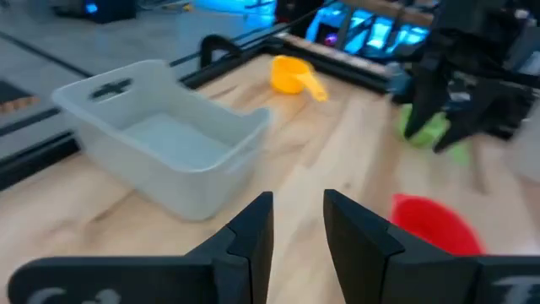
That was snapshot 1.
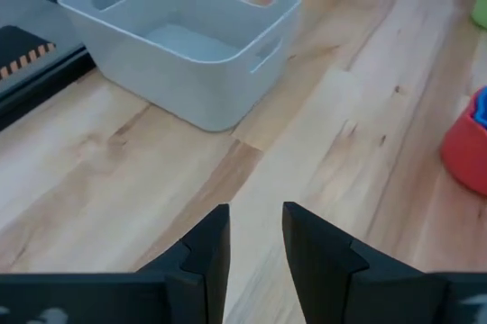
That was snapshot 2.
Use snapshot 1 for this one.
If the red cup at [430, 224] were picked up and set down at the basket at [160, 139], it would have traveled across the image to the left.
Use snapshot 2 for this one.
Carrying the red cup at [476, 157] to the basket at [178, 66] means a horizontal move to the left in the frame.
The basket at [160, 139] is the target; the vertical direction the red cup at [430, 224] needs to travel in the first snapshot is up.
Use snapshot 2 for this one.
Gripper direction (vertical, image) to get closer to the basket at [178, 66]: up.
